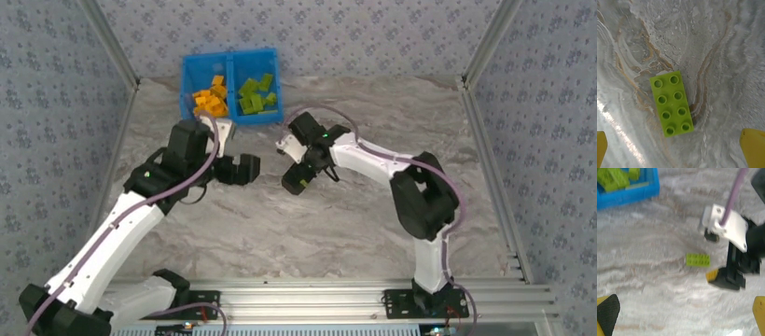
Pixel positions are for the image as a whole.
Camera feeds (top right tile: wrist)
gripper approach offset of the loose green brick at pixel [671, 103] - 4.6cm
